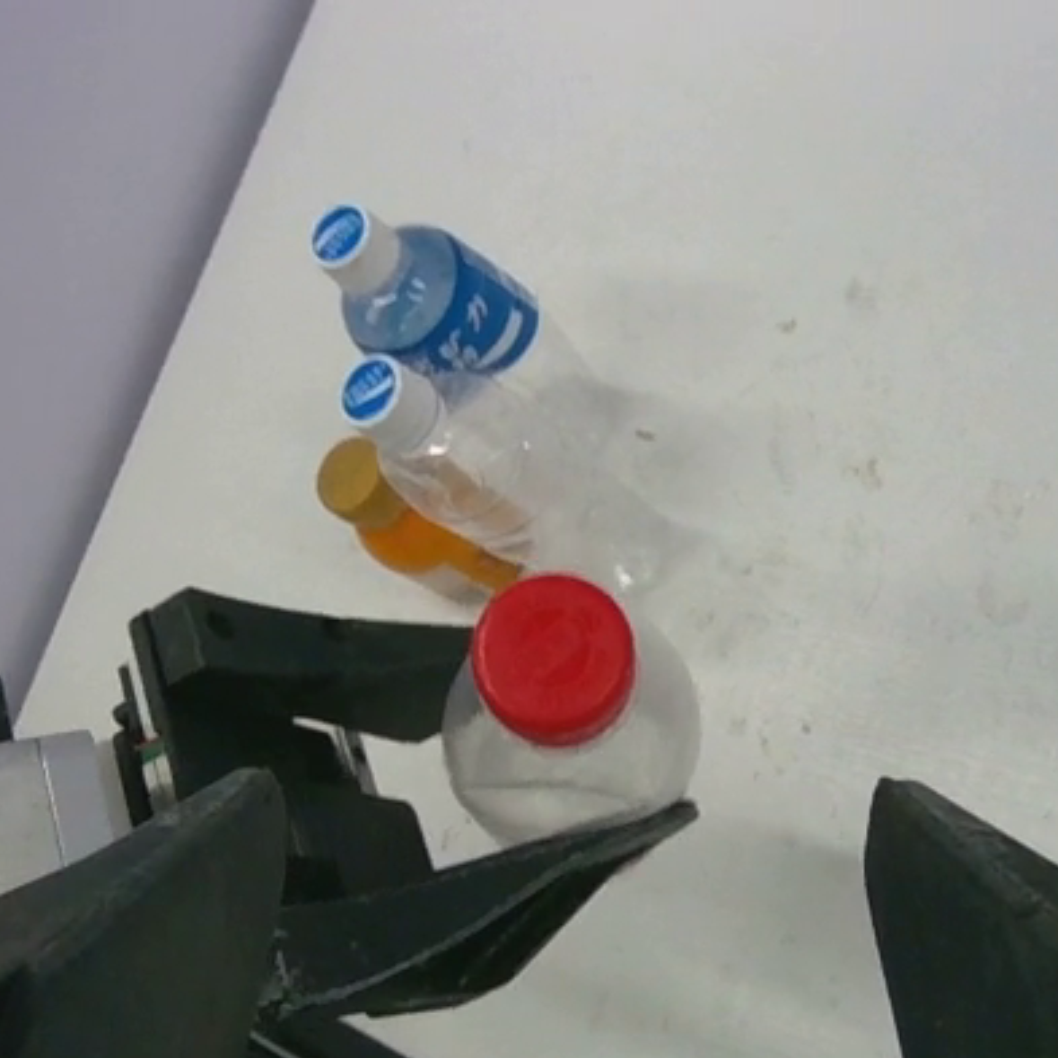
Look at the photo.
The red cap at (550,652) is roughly 1.2 inches across.
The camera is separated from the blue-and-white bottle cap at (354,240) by 18.3 inches.
